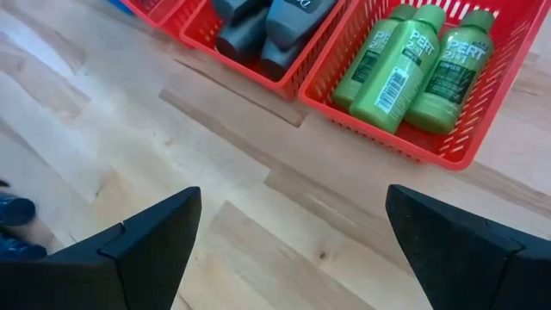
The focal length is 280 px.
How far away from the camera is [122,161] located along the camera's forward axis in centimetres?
29.0

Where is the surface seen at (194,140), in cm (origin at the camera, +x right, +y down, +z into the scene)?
(-7.8, -1.4, 27.5)

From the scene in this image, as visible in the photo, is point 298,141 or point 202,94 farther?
point 202,94

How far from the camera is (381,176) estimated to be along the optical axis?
22.3 centimetres

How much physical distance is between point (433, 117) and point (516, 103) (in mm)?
69

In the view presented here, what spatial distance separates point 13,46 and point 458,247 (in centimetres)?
55.1

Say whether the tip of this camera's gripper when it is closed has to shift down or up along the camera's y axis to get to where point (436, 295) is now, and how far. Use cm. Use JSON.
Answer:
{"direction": "down", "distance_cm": 2.3}

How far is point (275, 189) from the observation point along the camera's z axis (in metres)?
0.24

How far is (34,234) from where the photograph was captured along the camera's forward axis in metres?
0.29

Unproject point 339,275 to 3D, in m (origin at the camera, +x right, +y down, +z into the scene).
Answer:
(0.050, 0.092, 0.212)

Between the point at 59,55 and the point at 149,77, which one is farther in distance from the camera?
the point at 59,55

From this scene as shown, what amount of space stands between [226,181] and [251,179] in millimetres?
24

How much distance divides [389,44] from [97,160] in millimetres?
301

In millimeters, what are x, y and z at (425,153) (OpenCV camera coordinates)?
(91, -1, 169)

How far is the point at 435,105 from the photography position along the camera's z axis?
0.21 m

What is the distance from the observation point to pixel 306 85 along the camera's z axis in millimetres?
198

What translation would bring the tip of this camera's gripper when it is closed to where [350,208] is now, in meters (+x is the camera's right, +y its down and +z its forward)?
(0.050, 0.024, 0.113)

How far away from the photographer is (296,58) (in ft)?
0.67

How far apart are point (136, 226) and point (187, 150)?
0.684 feet

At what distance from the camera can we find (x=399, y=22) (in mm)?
226

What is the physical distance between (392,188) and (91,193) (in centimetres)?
29.7

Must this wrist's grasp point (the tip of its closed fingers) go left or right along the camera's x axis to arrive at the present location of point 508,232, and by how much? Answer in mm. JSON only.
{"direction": "right", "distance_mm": 46}

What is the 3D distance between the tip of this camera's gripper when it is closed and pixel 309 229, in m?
0.13

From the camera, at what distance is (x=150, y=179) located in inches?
10.85

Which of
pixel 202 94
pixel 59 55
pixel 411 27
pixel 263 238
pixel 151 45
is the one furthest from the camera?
pixel 59 55

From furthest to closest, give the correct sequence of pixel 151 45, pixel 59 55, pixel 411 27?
pixel 59 55 → pixel 151 45 → pixel 411 27
